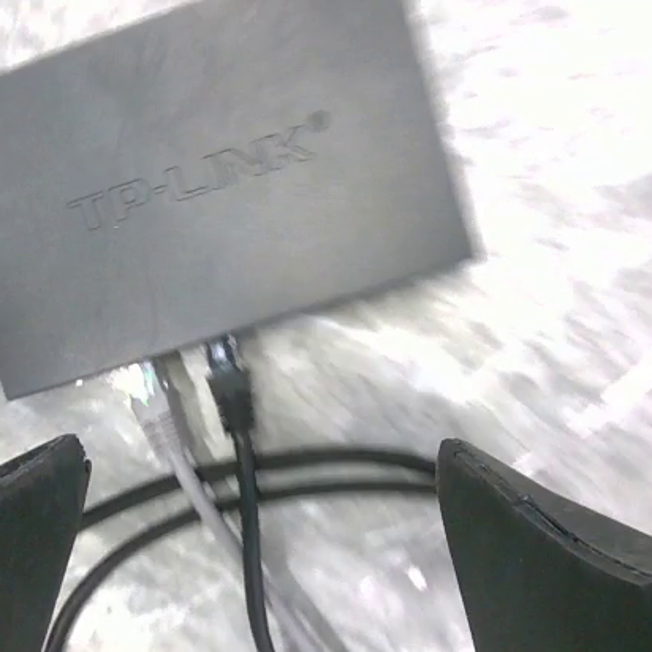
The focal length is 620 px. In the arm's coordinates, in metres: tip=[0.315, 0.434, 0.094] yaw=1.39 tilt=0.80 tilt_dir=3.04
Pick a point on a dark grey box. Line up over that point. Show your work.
Dark grey box: pixel (217, 166)
Going straight down, the gripper lands at: (285, 412)
Offset right in the image ≈ -0.019 m
Offset up in the image ≈ 0.080 m
Image right, in the arm's axes = (cos(yaw), sin(yaw)) = (cos(1.39), sin(1.39)) = (0.180, 0.984)
Image up, in the arm's axes = (-sin(yaw), cos(yaw)) = (-0.984, 0.180)
Move = offset right × image right + offset up × image up = -0.019 × (0.180, 0.984) + 0.080 × (-0.984, 0.180) = (-0.082, -0.004) m
Goal = tip + move = (0.315, 0.434) + (-0.082, -0.004) = (0.233, 0.430) m
Distance to move = √((-0.082)² + (-0.004)²) = 0.082 m
Lined up already (within 0.02 m)? 0.082 ≥ 0.02, so no
